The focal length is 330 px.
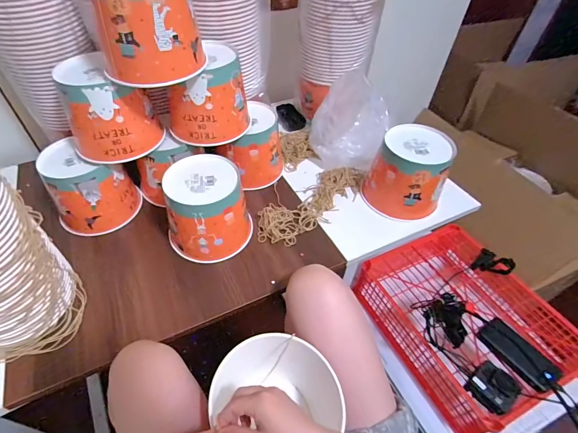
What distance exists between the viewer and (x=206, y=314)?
0.532 metres

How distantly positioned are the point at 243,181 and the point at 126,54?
12.99 inches

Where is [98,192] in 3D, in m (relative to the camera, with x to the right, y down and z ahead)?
(-0.349, -0.043, 0.574)

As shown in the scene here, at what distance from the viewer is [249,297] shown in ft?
1.830

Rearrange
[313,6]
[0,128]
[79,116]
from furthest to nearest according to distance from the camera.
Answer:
[0,128]
[313,6]
[79,116]

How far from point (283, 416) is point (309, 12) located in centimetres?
74.8

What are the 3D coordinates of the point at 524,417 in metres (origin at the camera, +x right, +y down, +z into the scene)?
(0.498, 0.428, 0.733)

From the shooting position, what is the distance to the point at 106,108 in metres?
0.502

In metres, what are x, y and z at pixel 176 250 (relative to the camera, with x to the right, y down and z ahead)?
(-0.214, 0.065, 0.603)

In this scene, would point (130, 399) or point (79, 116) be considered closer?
point (130, 399)

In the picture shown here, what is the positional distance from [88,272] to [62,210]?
131 millimetres

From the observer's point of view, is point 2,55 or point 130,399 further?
point 2,55

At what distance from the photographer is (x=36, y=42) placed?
0.512 meters

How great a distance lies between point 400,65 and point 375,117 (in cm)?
90.8

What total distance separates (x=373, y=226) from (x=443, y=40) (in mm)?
926

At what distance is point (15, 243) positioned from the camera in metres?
0.402

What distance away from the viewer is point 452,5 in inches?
45.60

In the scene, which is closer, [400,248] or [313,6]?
[313,6]

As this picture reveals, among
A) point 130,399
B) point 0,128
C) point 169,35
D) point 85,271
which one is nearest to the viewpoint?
point 130,399

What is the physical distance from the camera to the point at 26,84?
0.561 metres

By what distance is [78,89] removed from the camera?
474mm

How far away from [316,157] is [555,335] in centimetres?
78.1

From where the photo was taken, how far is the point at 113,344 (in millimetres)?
484
